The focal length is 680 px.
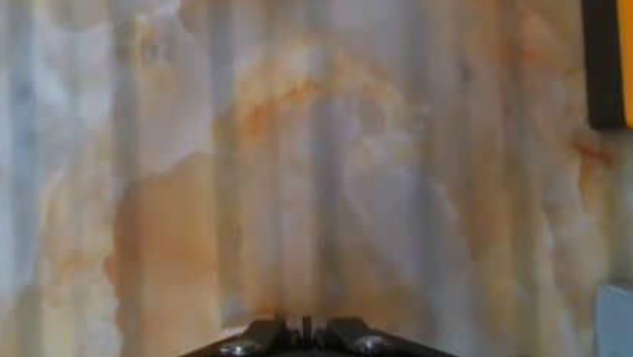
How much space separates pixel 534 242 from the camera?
0.280 meters

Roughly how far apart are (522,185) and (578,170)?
24 mm

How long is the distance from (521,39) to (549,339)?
0.123m

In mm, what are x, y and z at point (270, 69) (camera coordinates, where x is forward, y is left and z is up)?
(276, 19, 45)

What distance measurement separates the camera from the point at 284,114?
0.276 m

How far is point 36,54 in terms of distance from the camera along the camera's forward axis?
272mm

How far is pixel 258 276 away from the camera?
0.276 m

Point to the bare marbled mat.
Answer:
(210,147)

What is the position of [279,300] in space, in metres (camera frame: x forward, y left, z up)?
(0.276, 0.015, -0.049)

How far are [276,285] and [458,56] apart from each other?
120 millimetres

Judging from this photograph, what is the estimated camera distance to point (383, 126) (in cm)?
27.7

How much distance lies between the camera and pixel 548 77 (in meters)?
0.280

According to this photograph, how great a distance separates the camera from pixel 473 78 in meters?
0.279

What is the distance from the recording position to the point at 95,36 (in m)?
0.273

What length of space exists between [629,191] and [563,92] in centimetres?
4.9
